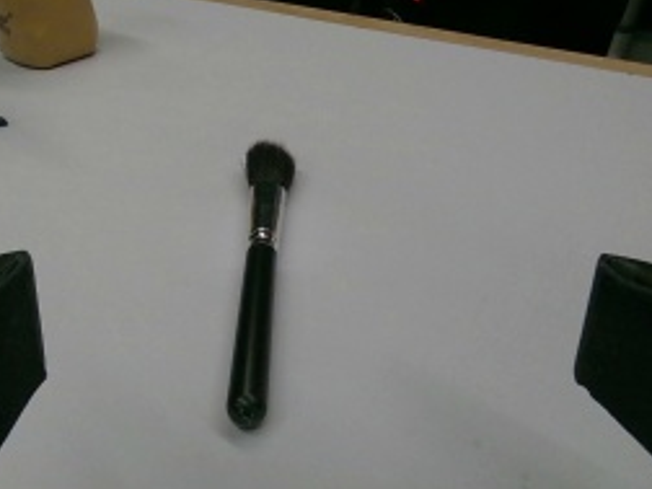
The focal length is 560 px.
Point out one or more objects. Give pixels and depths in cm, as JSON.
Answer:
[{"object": "black brush", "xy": [260, 280], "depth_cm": 19.3}]

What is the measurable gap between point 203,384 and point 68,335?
5.3cm

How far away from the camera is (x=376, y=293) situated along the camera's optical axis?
0.207 m

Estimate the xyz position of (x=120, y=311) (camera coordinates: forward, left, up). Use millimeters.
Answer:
(194, 74, -24)

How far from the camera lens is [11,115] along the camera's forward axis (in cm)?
32.6

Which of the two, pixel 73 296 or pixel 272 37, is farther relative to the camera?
pixel 272 37

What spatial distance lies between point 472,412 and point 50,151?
0.814 ft

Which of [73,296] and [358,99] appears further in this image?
[358,99]

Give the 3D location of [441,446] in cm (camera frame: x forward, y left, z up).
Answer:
(15.8, -3.1, -5.5)

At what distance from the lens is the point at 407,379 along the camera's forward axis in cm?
17.6

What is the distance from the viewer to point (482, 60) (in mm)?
409

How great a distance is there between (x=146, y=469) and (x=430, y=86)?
0.981 feet

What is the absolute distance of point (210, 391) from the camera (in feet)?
0.552

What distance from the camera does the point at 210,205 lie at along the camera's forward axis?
251 mm

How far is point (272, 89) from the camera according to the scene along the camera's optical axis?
1.191 feet

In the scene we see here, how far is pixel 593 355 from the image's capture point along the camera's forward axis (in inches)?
3.71

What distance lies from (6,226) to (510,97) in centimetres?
29.3

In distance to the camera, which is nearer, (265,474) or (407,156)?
(265,474)
